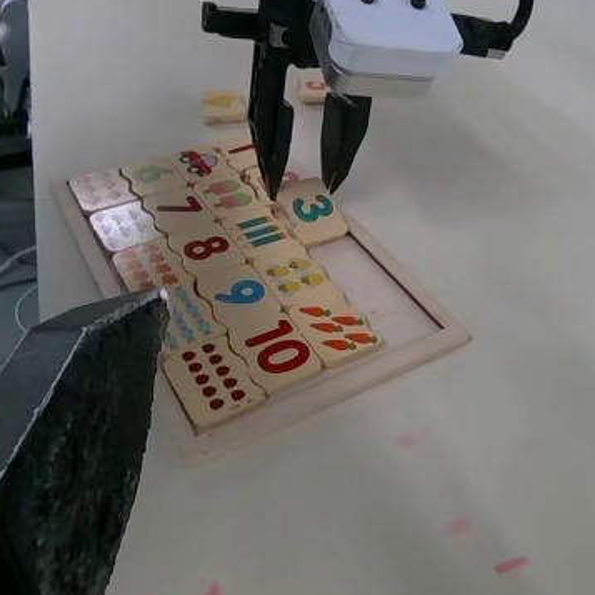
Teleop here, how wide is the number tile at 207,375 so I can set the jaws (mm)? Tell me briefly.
The true width of the number tile at 207,375 is 28 millimeters.
